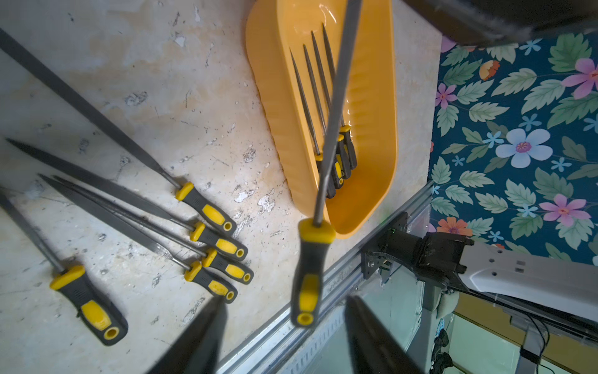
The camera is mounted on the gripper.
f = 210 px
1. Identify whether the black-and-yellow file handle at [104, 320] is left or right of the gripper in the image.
left
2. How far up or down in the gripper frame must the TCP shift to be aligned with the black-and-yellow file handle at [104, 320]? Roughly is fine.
6 cm down
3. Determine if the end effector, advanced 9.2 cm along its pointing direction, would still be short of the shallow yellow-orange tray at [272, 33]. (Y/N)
Y
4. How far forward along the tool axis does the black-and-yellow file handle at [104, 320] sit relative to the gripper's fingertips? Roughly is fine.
about 3 cm
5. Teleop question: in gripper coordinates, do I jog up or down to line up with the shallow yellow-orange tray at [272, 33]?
up
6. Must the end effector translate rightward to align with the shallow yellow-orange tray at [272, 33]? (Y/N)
N
